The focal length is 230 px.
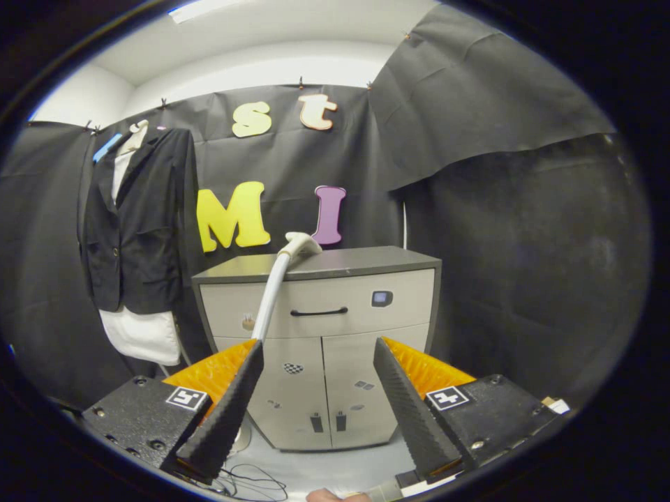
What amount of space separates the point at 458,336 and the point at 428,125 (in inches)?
31.32

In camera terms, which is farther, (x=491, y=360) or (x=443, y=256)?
(x=443, y=256)

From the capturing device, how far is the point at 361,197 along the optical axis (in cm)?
100.2

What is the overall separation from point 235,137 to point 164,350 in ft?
3.320

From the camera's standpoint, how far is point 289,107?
0.881m

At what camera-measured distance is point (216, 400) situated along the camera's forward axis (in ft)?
0.214

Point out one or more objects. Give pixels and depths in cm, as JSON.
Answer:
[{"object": "dark jacket", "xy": [138, 222], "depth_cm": 40.9}, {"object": "garment steamer", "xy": [298, 245], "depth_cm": 49.4}, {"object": "white shirt", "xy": [143, 335], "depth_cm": 39.1}, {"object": "grey cabinet", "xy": [316, 327], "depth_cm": 43.8}]

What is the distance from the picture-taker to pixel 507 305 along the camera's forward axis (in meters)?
0.430

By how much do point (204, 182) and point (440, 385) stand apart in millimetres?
1053

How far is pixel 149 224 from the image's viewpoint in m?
0.420

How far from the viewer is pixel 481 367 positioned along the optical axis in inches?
19.31

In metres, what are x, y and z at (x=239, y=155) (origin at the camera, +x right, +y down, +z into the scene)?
(-0.420, -0.498, 0.858)

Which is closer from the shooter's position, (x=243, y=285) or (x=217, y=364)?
(x=217, y=364)

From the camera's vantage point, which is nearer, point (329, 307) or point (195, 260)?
point (329, 307)

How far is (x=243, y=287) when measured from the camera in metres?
0.413

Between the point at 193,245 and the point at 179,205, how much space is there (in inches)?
5.20

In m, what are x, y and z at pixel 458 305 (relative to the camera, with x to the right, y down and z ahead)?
(0.405, 0.198, 0.631)

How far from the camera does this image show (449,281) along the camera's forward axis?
68.0cm
